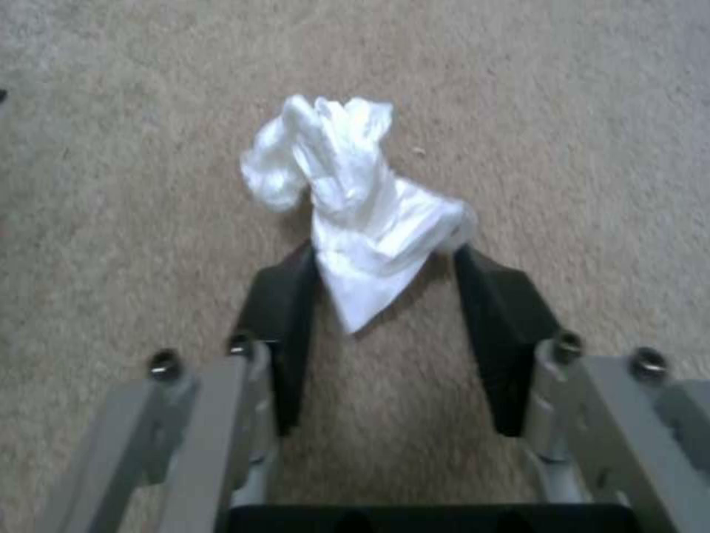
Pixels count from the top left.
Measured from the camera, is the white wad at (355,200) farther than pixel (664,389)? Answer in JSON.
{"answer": true}
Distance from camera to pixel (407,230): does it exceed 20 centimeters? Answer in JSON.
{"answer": false}
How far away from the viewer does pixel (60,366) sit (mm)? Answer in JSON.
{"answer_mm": 104}
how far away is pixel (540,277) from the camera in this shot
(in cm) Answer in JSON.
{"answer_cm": 13.8}
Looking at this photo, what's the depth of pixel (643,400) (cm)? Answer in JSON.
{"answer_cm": 6.3}
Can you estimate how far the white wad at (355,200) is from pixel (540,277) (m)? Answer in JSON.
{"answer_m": 0.076}
